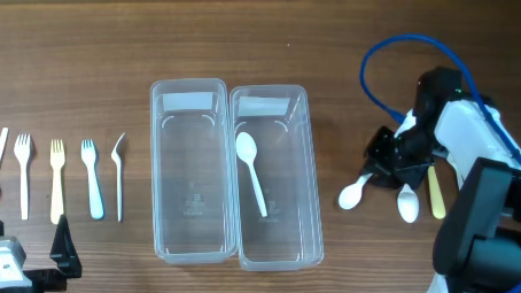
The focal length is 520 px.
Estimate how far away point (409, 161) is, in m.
0.811
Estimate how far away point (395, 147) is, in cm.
82.7
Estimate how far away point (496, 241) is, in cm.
51.7
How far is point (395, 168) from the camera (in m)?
0.843
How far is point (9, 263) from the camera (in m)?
0.690
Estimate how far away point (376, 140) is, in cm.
85.9
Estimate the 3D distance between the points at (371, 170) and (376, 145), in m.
0.044
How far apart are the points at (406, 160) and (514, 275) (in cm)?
32.8
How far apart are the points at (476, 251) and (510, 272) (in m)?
0.039
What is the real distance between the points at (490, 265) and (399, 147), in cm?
33.6
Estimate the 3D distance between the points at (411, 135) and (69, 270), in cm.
54.0
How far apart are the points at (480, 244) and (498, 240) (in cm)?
2.0
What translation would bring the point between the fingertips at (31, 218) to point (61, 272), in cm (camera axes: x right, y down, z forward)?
4.9, 7.4, -2.6
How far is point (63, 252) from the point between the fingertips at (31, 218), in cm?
9.9
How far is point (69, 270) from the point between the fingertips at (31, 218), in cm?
10.1
